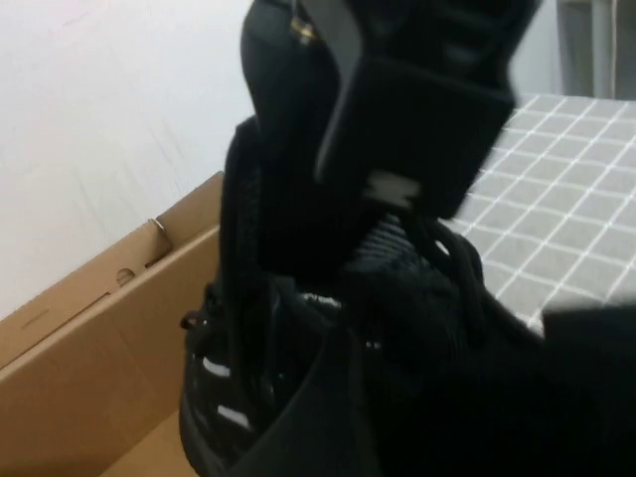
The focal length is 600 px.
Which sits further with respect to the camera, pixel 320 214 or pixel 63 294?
pixel 63 294

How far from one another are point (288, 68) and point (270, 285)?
0.063m

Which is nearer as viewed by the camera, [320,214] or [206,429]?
[320,214]

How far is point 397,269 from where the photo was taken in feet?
0.536

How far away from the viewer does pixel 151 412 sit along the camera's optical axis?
0.505 meters

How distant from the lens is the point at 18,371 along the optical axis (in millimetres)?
423

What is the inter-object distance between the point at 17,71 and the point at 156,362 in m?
0.301

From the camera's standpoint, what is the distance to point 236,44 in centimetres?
71.7

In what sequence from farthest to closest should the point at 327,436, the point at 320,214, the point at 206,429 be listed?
the point at 206,429
the point at 320,214
the point at 327,436

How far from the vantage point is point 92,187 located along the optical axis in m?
0.639

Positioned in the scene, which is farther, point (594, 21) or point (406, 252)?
point (594, 21)

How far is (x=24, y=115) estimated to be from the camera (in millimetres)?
573

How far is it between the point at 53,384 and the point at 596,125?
0.635m

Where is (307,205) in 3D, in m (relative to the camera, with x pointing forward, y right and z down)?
(0.151, -0.002, -0.012)

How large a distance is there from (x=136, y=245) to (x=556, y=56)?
3.319ft

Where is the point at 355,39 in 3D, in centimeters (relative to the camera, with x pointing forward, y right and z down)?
(8.8, 0.6, -3.1)

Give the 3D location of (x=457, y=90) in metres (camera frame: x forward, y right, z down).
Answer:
(0.087, 0.021, -0.023)

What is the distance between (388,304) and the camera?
0.158 metres

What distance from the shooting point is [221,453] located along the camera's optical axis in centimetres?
16.9

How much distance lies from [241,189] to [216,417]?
0.221ft

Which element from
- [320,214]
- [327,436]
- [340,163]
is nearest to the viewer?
[327,436]

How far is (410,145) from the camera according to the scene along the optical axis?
9.2cm

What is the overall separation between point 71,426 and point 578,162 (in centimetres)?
56.4
